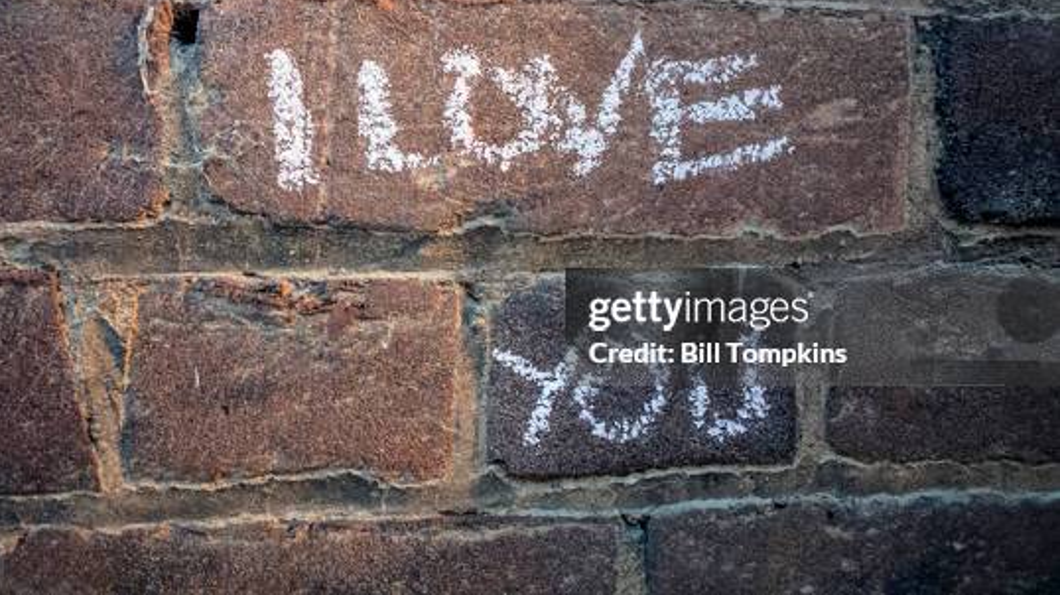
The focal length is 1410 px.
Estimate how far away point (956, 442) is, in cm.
42.9
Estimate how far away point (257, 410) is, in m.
0.413
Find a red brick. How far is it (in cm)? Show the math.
Pixel: (586, 58)
Edges: (207, 99), (905, 129)
Apparent size = √((905 - 207)² + (129 - 99)²) = 699 px
Real size ≈ 20.5 cm
Depth = focal length × real size / apparent size = 1410 × 20.5 / 699 = 41.4 cm
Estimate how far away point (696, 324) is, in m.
0.424
